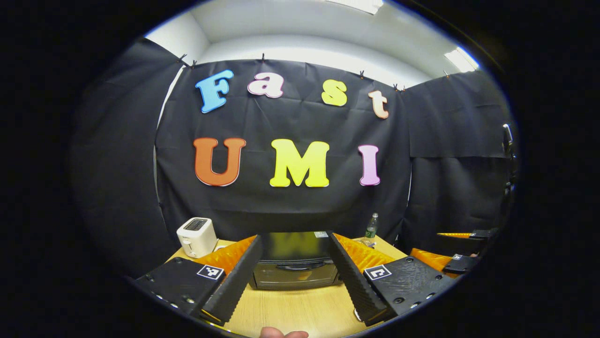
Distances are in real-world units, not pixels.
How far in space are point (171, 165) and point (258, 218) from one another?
23.51 inches

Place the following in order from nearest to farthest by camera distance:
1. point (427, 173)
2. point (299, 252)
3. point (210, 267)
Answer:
point (210, 267) < point (299, 252) < point (427, 173)

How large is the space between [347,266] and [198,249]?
0.587 m

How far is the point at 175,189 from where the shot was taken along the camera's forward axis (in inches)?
24.04

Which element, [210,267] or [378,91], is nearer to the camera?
[210,267]

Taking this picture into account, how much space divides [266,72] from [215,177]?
2.539 feet

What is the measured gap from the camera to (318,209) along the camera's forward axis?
793 millimetres

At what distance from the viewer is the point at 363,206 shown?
0.864 metres

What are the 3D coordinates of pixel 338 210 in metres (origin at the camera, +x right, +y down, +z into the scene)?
(0.218, 0.234, 0.813)

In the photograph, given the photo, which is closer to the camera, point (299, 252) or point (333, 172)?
point (299, 252)

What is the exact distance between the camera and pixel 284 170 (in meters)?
0.771

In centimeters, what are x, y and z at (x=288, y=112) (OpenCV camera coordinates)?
(-6.1, -38.5, 77.1)

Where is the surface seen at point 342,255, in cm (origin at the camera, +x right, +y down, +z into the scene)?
(3.4, 7.4, 9.9)

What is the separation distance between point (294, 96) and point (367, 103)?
518 mm

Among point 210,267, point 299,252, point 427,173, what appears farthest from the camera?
point 427,173

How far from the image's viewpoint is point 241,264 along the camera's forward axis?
0.083 m

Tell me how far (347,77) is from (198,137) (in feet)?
3.566

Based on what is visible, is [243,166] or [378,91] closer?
[243,166]

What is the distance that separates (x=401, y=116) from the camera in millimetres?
847

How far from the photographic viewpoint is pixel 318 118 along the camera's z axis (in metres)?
0.811

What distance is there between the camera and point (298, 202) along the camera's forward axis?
77.8 centimetres

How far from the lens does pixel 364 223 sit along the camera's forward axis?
861mm
